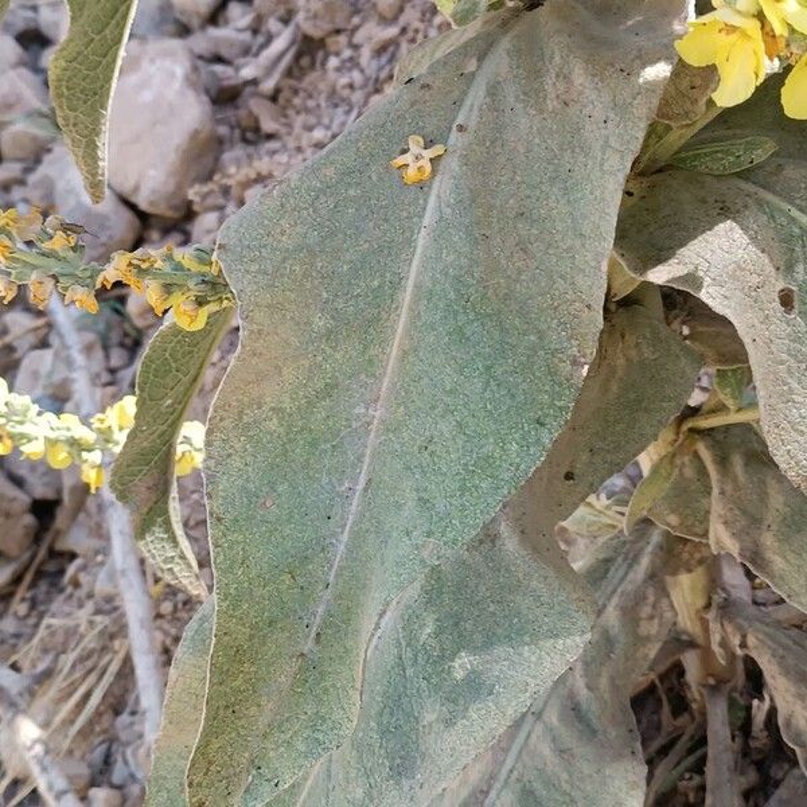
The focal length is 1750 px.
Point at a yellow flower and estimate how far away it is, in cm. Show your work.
Position in the image: (726, 53)
Edge pixels: (708, 14), (749, 96)
Apparent size = sqrt((749 - 708)^2 + (96 - 14)^2) = 92 px
True size ≈ 2.8 cm
Depth = focal length * true size / apparent size = 1750 * 2.8 / 92 = 53.3 cm
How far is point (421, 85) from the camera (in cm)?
58.0
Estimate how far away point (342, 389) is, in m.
0.543
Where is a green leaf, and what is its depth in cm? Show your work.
Position in the image: (498, 596)
Edge pixels: (357, 806), (671, 334)
Apparent size = sqrt((671 - 357)^2 + (806 - 334)^2) = 567 px
True size ≈ 20.7 cm
Depth = focal length * true size / apparent size = 1750 * 20.7 / 567 = 63.9 cm
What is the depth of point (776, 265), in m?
0.563
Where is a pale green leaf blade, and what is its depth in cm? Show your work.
Position in the image: (159, 443)
Edge pixels: (156, 569), (175, 324)
Apparent size = sqrt((175 - 156)^2 + (569 - 324)^2) = 246 px
True size ≈ 10.2 cm
Depth = focal length * true size / apparent size = 1750 * 10.2 / 246 = 72.6 cm
